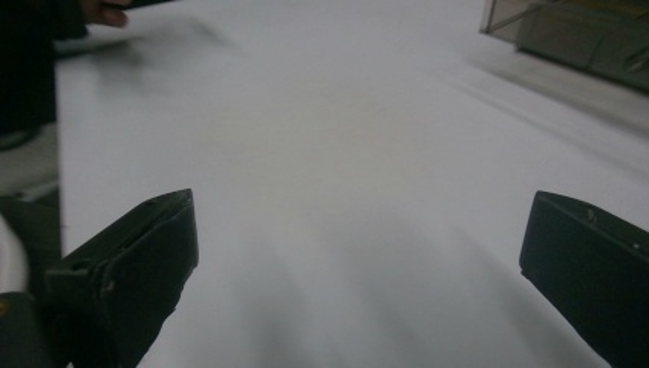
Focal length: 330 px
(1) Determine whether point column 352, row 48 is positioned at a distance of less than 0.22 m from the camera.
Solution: Nope
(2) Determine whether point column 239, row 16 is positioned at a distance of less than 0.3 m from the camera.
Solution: Nope
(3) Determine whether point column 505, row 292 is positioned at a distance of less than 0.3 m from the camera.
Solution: Yep
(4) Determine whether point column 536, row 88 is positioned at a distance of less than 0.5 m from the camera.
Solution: Yep
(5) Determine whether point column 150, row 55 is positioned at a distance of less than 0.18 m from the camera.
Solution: Nope
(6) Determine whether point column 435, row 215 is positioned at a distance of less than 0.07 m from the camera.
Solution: Nope
